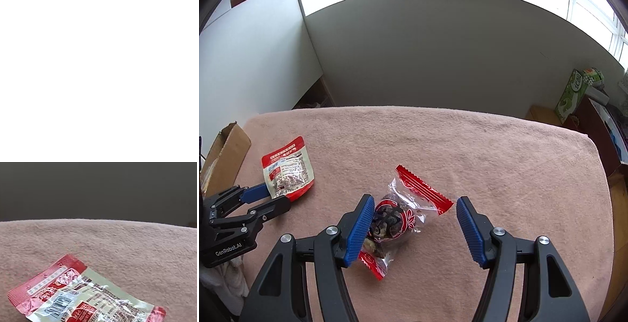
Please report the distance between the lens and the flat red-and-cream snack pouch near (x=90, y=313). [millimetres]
approx. 112 millimetres
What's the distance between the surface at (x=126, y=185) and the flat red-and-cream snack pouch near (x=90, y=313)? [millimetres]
approx. 595 millimetres
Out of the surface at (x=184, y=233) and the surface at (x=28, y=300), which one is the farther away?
the surface at (x=184, y=233)
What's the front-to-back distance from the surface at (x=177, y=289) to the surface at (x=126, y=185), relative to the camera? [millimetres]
approx. 482 millimetres
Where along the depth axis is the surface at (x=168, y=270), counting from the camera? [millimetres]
approx. 177 millimetres
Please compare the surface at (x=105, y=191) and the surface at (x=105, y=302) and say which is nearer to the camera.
the surface at (x=105, y=302)
